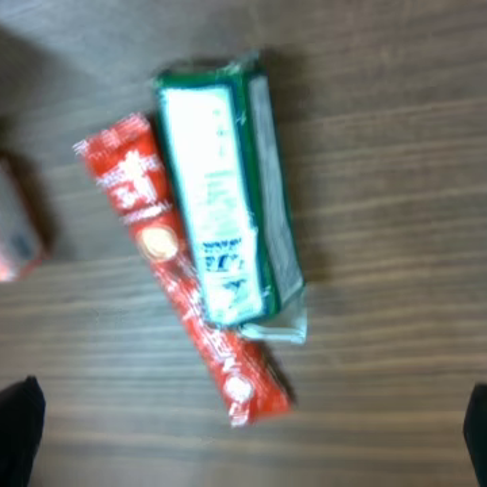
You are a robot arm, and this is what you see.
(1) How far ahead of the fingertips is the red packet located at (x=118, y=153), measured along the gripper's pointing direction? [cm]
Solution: 10.1 cm in the pointing direction.
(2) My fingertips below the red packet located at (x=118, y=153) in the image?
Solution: Yes.
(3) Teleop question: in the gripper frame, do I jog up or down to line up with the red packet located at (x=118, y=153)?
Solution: For pointing at the red packet located at (x=118, y=153), the required vertical shift in the gripper frame is up.
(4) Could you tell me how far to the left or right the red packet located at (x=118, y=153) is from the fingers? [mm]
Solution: Around 55 mm left.
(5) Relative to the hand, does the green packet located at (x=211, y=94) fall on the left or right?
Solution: Going by the photo, left.
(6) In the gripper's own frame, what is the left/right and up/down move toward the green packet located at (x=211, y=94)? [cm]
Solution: Move the gripper 1.3 cm left and 5.7 cm up.
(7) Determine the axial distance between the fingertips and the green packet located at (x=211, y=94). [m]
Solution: About 0.070 m, forward only.
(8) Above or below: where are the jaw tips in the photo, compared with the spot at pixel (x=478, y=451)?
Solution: The jaw tips appear above the spot at pixel (x=478, y=451) in the photo.
